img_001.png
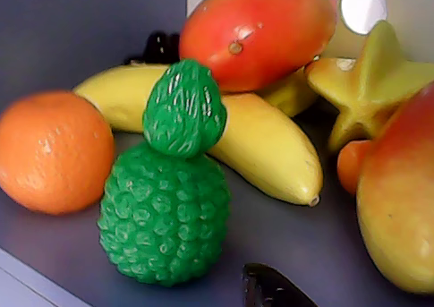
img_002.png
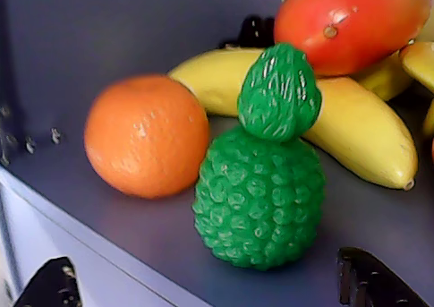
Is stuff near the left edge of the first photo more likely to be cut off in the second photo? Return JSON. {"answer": "no"}
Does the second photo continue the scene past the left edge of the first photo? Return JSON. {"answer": "yes"}
